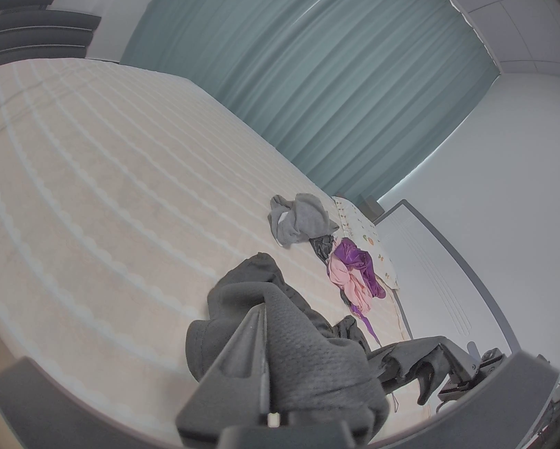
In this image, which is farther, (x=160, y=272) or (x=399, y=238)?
(x=399, y=238)

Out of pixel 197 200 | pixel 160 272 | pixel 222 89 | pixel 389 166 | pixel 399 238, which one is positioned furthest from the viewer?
pixel 389 166

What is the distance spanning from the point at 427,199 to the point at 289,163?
1.109 metres

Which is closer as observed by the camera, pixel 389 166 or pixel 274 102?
pixel 274 102

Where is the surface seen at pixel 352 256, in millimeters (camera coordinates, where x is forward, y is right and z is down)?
(563, 238, 107)

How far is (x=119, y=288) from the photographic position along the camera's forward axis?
170 millimetres

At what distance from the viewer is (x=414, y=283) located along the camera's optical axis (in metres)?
0.859

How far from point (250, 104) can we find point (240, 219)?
1.385 m

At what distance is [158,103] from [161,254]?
619 millimetres

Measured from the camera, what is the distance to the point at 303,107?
132.8 cm

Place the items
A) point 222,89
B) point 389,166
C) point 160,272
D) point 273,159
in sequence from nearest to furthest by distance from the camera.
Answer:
point 160,272 < point 273,159 < point 222,89 < point 389,166

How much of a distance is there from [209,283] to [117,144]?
0.361m

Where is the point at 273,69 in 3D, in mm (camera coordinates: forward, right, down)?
(1177, -42, -1287)

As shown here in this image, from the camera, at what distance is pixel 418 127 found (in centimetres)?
126.3

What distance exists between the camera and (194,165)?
43.4cm

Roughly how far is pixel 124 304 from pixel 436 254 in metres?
1.302

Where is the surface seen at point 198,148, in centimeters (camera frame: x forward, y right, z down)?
(50.4, -25.7, -24.0)

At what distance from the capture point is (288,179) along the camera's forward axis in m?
0.929

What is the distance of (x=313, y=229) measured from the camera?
560 millimetres

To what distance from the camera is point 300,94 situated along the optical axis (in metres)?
1.275

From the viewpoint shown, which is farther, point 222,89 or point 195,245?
point 222,89

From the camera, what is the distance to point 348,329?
15.84 inches

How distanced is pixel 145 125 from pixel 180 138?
11.2cm
